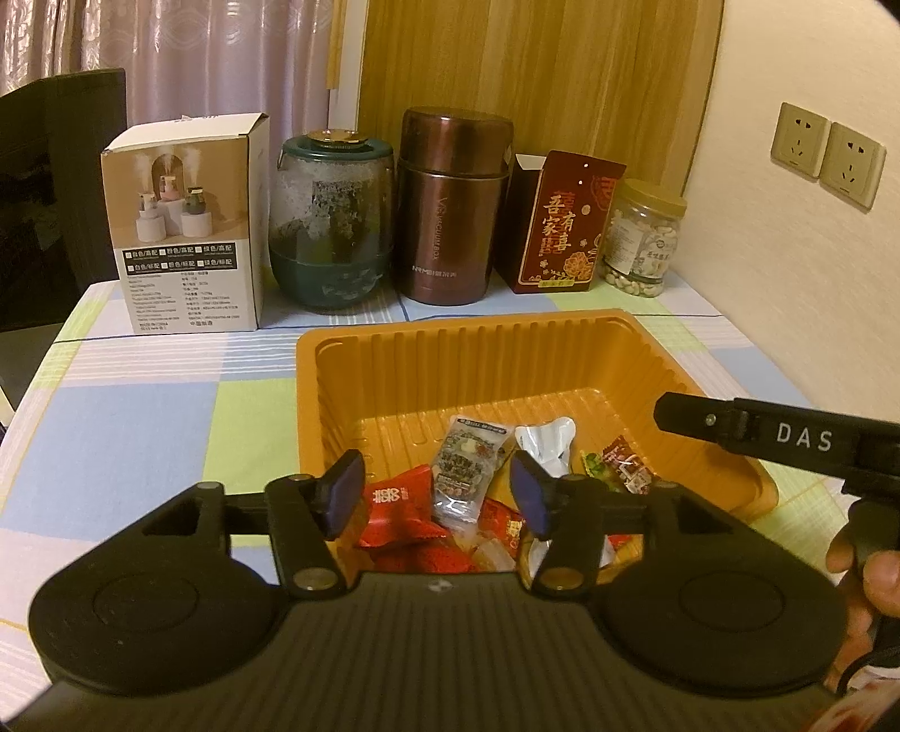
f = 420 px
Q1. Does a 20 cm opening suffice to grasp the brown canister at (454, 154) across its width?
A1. yes

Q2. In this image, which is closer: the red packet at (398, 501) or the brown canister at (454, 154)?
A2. red packet

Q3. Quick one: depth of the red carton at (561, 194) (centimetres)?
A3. 40.8

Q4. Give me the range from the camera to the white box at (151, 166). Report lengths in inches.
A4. 9.7

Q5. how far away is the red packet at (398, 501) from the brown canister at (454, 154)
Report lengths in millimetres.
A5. 302

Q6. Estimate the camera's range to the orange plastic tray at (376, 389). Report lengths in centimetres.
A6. 29.9

